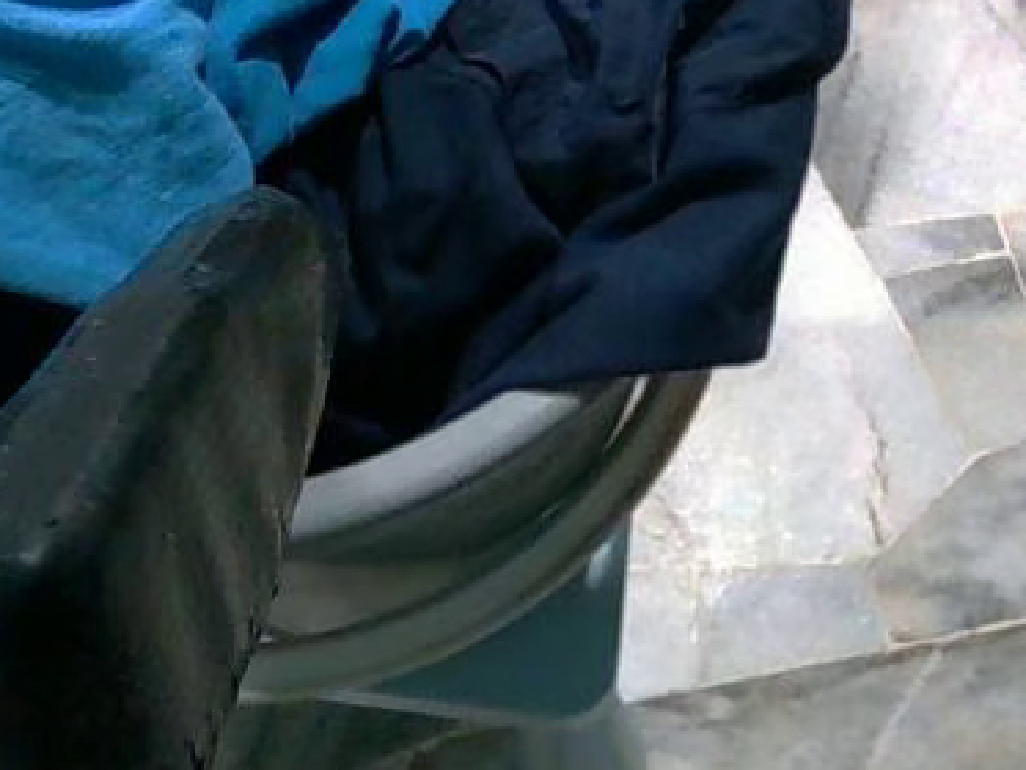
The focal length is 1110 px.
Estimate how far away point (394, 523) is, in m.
0.26
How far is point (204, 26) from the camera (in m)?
0.26
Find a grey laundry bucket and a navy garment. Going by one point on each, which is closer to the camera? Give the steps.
Grey laundry bucket: pixel (386, 603), depth ≈ 34.6 cm
Navy garment: pixel (562, 191), depth ≈ 31.3 cm
Depths: 31.3 < 34.6
Answer: navy garment
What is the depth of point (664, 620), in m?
0.82
